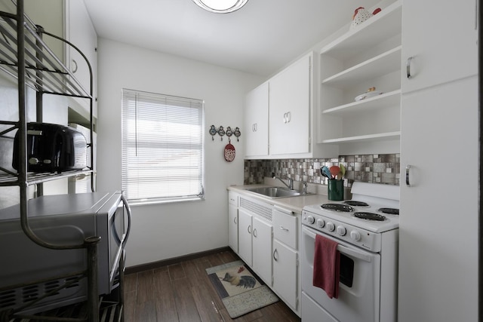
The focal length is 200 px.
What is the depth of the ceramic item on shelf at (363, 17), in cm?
150.4
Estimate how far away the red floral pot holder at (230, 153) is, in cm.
280.9
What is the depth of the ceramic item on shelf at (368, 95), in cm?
147.9
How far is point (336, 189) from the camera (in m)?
1.78
